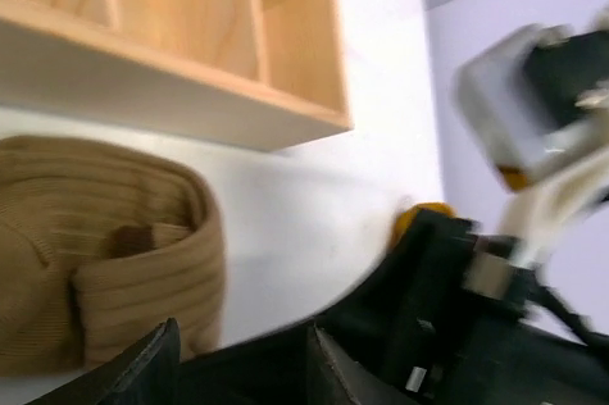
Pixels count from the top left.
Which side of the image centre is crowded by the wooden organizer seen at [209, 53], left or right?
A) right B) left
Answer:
B) left
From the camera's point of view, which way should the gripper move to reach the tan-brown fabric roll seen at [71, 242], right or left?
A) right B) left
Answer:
B) left
